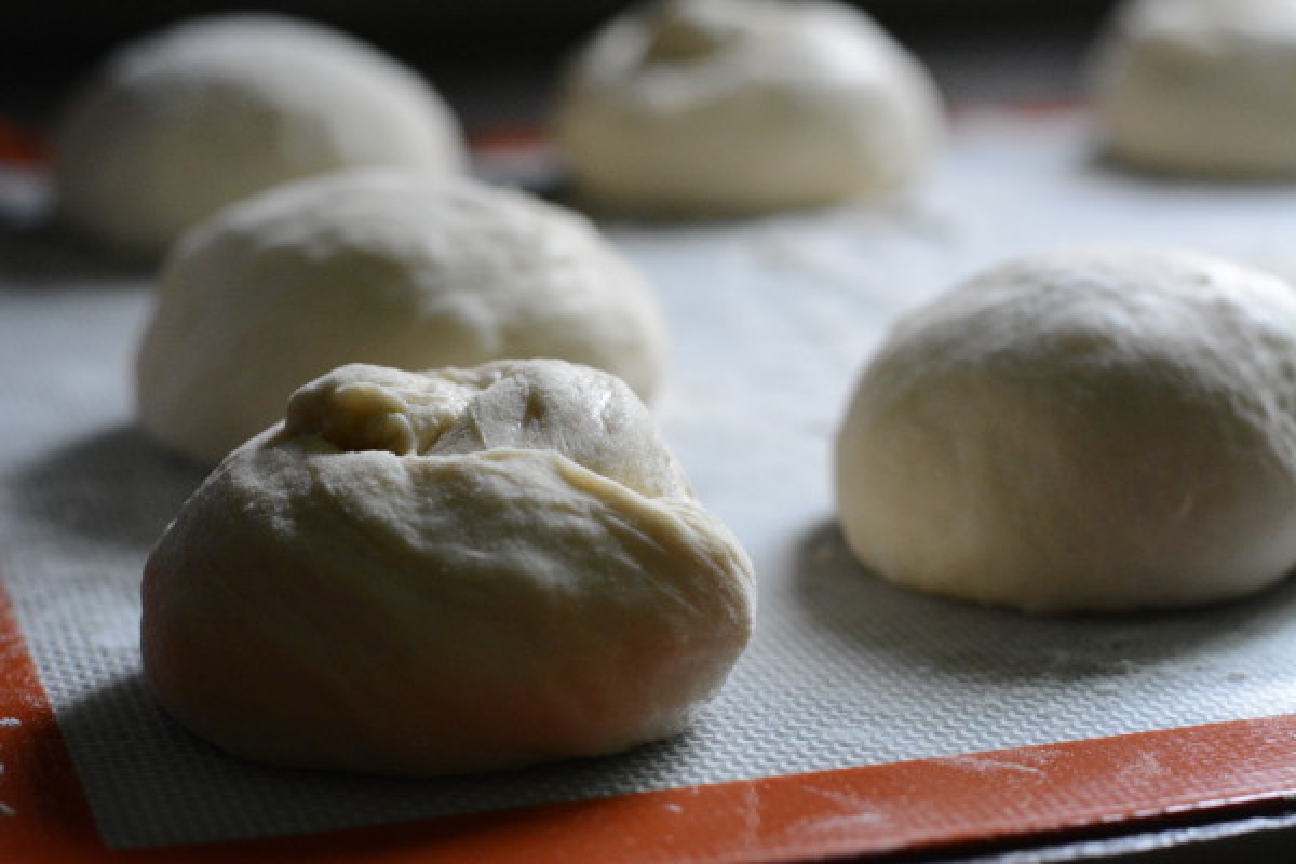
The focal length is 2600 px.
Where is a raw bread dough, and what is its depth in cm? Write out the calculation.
Position in the image: (446, 577)
Edge pixels: (143, 603), (744, 556)
Size in the image = √((744 - 143)² + (603 - 556)²) = 603 px
Actual size ≈ 8.3 cm
Depth = focal length · actual size / size in the image = 2600 · 8.3 / 603 = 35.8 cm
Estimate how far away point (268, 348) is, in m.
0.466
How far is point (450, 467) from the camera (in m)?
0.363
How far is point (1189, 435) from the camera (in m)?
0.401
